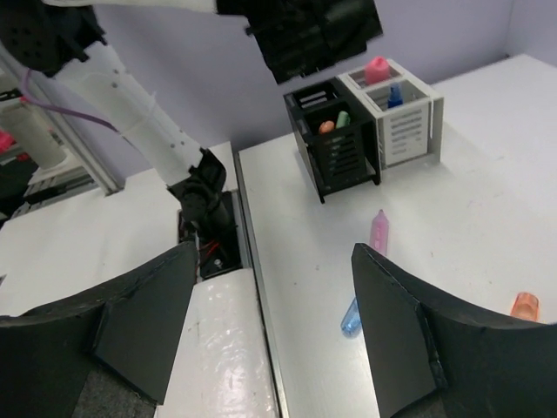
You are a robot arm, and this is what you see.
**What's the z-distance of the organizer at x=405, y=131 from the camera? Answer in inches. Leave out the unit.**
21.4

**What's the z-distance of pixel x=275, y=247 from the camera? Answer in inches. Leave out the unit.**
21.8

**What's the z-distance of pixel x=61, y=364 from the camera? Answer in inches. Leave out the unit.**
2.5

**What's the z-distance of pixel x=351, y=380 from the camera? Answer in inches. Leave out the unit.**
15.0

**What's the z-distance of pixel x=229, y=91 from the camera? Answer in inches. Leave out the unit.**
29.5

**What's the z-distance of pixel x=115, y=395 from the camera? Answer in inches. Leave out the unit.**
3.2

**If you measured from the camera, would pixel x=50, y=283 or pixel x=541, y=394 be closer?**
pixel x=541, y=394

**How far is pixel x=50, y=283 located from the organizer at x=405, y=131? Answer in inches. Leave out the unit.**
27.3

